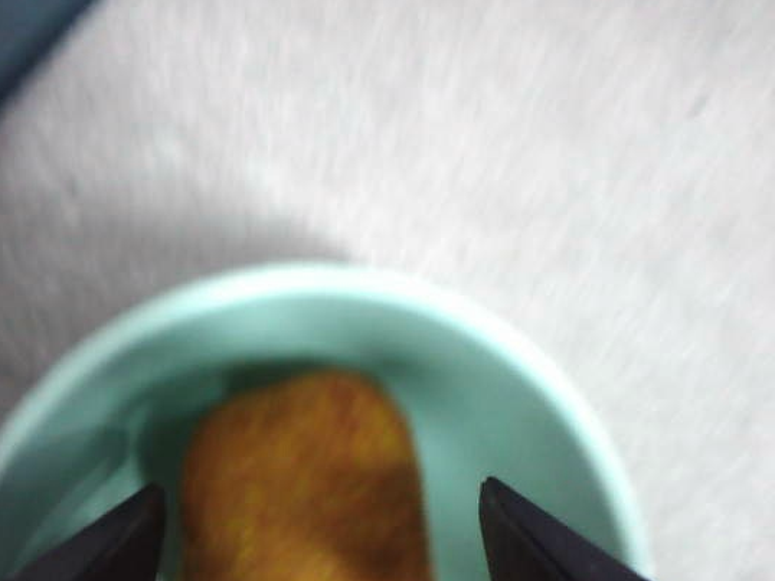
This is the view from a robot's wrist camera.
Which is nearer the fingertip pads, the bowl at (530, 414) or the yellow-brown fruit?
the yellow-brown fruit

